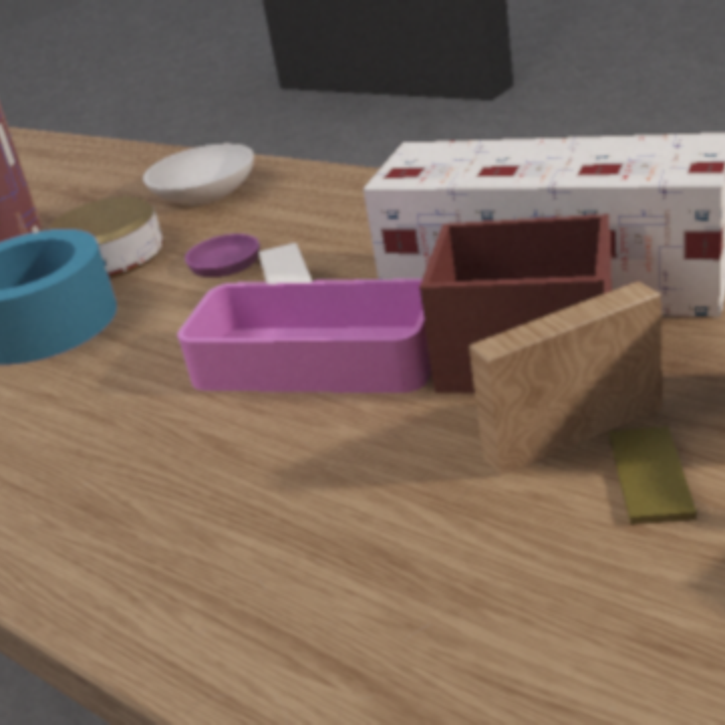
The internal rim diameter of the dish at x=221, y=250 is 2.0 inches.
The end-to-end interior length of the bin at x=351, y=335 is 5.5 inches.
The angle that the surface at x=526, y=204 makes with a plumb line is 0 degrees.
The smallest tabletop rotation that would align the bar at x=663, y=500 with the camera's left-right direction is 87 degrees.
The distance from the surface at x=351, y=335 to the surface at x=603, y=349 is 7.3 inches.
